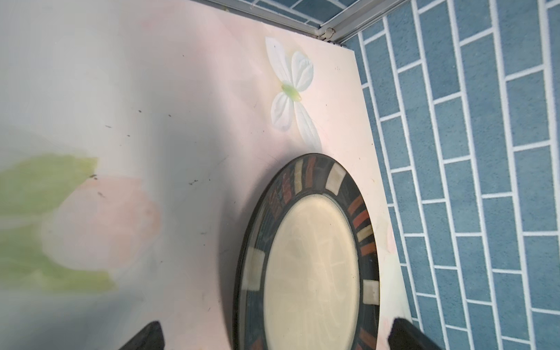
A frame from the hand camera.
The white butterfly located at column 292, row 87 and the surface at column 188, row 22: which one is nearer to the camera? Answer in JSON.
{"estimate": "surface at column 188, row 22"}
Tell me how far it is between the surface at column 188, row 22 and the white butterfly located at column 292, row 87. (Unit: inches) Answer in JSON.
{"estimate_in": 4.4}
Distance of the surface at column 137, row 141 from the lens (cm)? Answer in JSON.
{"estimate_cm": 12.3}
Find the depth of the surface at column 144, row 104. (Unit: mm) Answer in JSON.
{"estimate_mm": 131}
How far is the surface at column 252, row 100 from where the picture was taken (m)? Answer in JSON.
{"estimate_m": 0.198}
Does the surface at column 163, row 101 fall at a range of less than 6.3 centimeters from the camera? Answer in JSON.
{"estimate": false}
